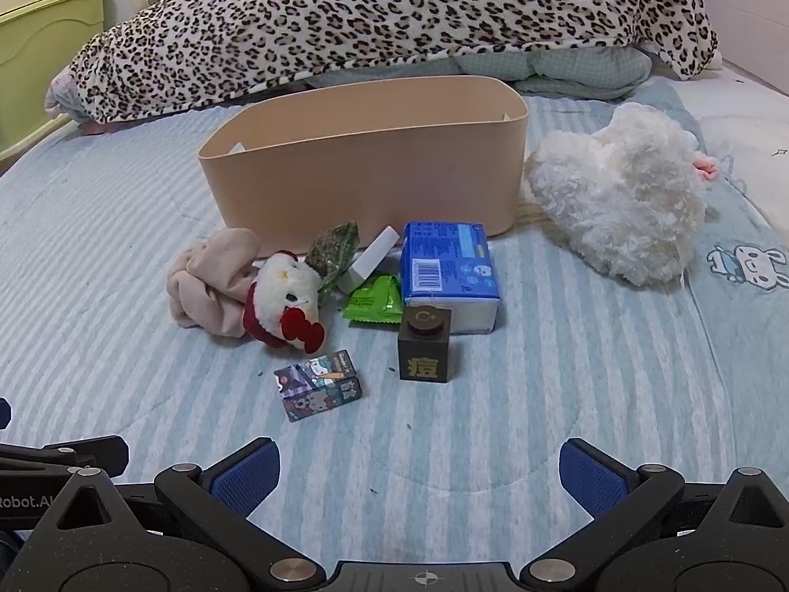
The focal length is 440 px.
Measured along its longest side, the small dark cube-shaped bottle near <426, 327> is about 0.051 m.
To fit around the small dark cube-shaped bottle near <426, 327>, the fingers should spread 0.032 m.
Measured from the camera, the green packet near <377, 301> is 0.331 m away.
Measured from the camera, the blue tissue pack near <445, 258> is 0.329 m away.
